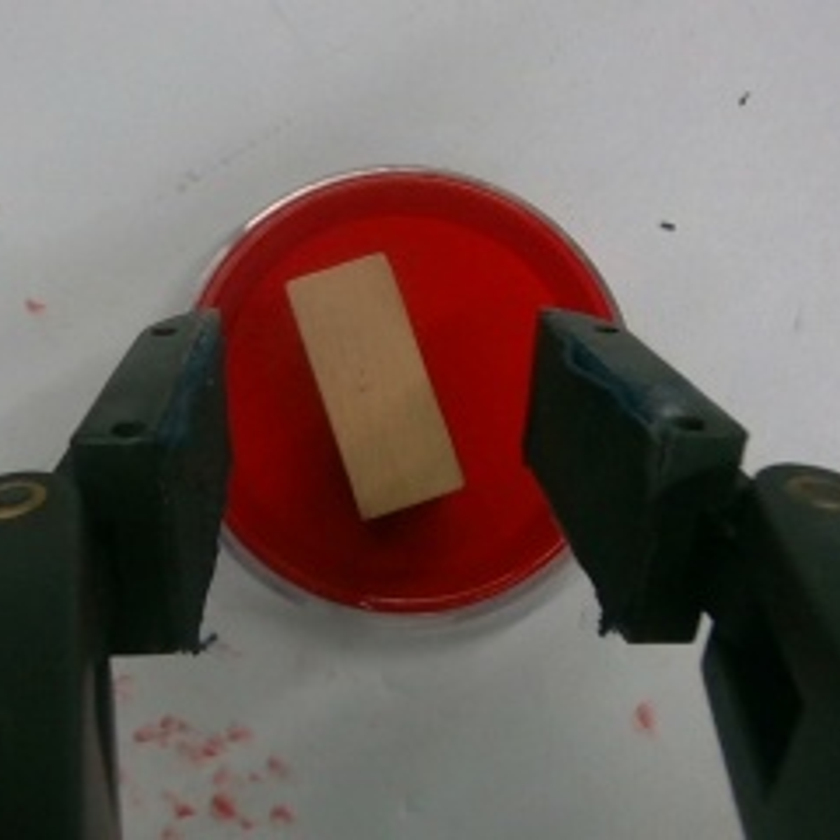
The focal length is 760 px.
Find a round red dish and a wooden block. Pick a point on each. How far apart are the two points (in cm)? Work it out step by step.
Round red dish: at (484, 264), depth ≈ 13.4 cm
Wooden block: at (348, 302), depth ≈ 10.8 cm
Gap across the image ≈ 2.7 cm
Depth gap = 13.4 − 10.8 = 2.6 cm
Total distance = √(gap across the image² + depth gap²) = √(2.7² + 2.6²) = 3.7 cm
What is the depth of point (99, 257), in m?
0.148
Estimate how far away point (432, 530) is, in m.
0.125
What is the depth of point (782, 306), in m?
0.145
